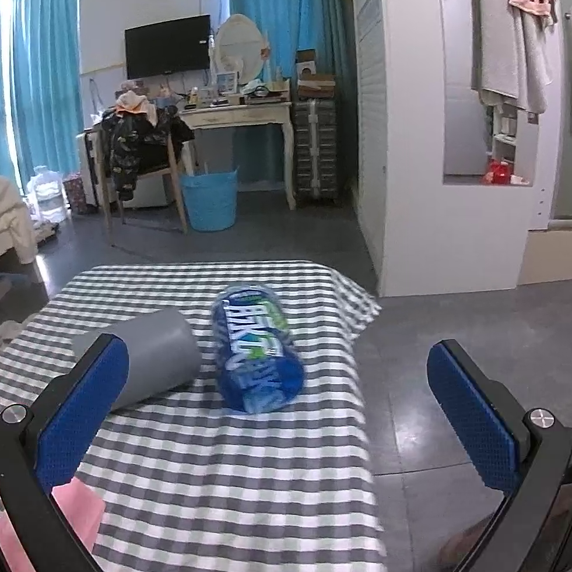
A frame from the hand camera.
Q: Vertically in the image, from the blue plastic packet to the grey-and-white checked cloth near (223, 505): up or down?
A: down
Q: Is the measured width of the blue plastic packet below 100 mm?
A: yep
